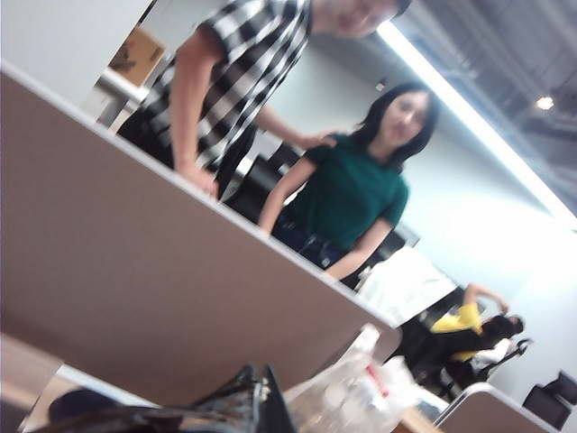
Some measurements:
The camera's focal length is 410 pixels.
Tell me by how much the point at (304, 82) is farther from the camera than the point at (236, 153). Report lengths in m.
2.519 m

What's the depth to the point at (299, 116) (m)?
5.225 m

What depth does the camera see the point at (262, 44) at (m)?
1.051 m

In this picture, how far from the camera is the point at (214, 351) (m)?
0.611 m

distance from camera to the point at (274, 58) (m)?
1.098 m

